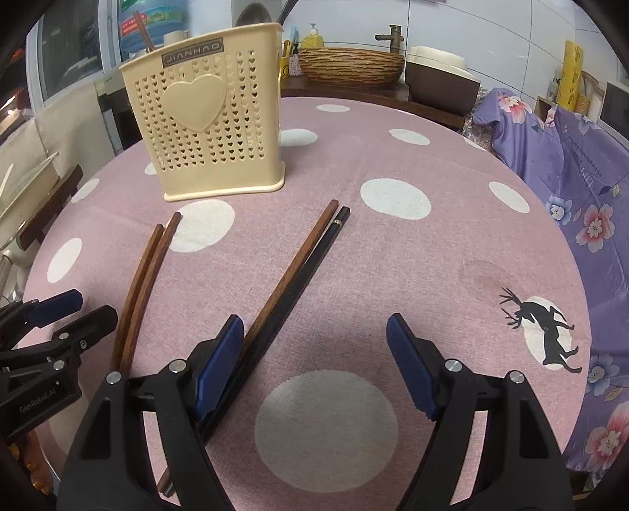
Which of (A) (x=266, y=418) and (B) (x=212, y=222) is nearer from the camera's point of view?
(A) (x=266, y=418)

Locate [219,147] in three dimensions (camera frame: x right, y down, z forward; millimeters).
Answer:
(-85, -94, 187)

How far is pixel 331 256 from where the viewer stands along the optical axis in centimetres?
17.2

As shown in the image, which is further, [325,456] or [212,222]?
[212,222]

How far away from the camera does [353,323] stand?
137 mm

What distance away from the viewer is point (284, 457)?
8.6 cm

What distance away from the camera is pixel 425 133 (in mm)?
369

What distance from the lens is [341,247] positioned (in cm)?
17.8

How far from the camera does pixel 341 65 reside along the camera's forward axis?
56.8 centimetres

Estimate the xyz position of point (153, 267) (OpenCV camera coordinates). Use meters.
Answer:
(-0.127, 0.010, 0.159)

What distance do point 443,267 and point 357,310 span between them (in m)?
0.08

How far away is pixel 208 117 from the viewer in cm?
16.3

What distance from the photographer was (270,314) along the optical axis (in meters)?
0.14

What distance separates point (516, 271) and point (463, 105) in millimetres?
612

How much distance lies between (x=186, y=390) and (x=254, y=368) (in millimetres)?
57

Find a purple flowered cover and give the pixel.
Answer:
(570, 165)

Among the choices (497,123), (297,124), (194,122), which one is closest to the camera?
(194,122)

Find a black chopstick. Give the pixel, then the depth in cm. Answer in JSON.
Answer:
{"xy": [303, 276], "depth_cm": 15.6}

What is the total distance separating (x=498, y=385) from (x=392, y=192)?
20.1 cm

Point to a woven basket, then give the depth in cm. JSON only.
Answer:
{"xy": [350, 67], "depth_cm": 57.0}
